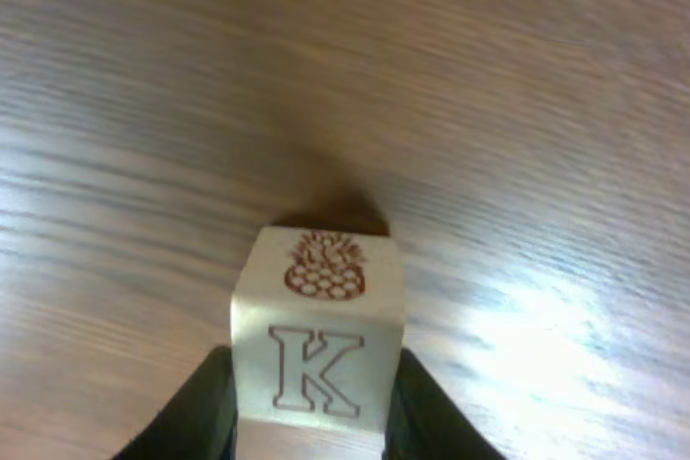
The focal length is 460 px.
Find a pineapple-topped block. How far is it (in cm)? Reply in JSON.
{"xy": [318, 298], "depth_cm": 7.9}
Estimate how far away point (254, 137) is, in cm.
9.6
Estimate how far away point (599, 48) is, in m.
0.09
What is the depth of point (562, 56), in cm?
8.6
